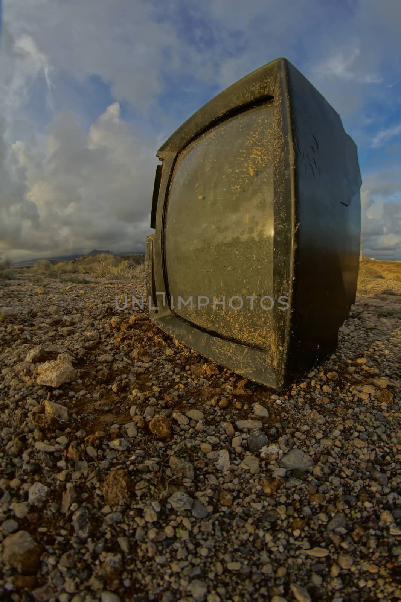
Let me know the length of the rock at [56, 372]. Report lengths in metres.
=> 0.072 meters
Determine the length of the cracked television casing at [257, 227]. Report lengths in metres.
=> 0.520 meters
